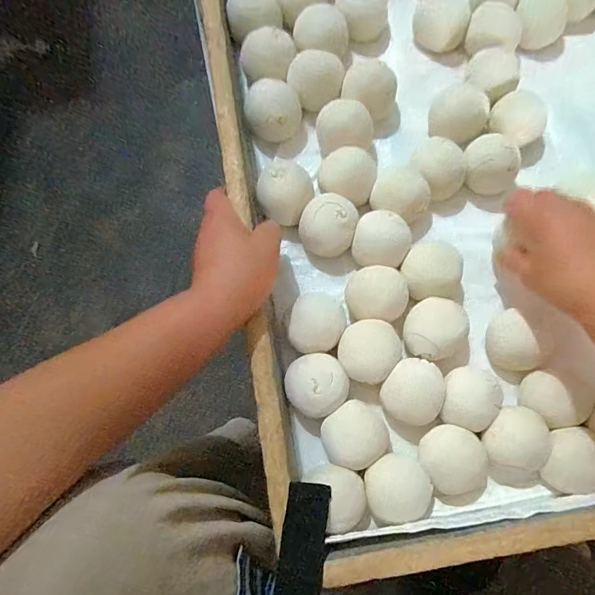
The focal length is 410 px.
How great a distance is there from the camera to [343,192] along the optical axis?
1.287 feet

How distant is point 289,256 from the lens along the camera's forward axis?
0.404 m

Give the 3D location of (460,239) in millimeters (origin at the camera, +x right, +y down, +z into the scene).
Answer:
(164, -56, 400)

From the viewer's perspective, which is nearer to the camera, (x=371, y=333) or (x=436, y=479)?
(x=436, y=479)

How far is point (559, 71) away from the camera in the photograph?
0.448 m

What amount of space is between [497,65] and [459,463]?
385 mm

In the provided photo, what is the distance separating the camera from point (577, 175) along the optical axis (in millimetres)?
408

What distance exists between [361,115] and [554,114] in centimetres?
21.3

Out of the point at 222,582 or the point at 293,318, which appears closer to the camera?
the point at 222,582

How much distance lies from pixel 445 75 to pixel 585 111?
15.5 cm

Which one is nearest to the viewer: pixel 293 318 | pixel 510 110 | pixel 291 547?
pixel 291 547

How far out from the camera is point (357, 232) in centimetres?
38.3

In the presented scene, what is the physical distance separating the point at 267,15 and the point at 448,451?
1.516ft

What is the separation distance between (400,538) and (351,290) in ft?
0.678

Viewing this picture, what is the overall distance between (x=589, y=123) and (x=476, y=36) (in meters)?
0.150

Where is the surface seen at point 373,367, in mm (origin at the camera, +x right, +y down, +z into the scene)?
(68, 63, 352)

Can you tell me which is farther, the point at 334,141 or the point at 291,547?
the point at 334,141

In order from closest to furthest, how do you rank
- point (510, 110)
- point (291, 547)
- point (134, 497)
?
point (134, 497), point (291, 547), point (510, 110)

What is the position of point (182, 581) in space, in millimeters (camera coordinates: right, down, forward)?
(-64, 160, 222)

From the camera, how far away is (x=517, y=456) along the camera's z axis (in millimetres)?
310

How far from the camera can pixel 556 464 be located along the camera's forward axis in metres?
0.311

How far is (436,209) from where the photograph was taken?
40.7 cm

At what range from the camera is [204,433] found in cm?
29.6
